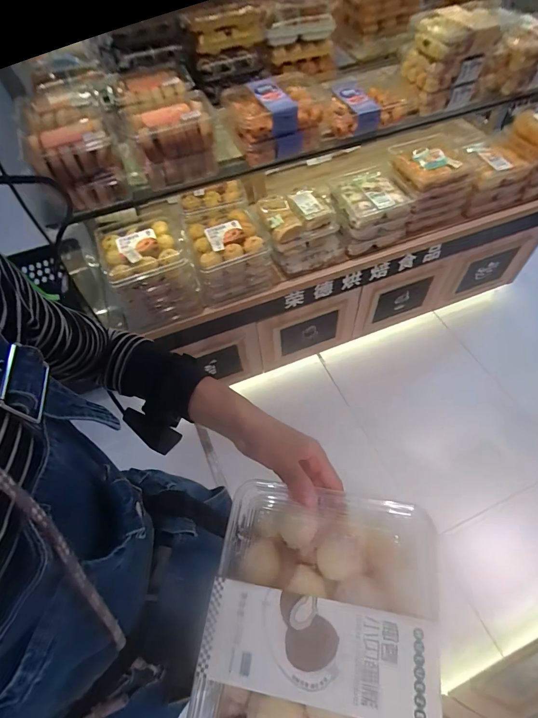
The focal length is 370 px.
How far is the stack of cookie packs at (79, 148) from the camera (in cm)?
84.6
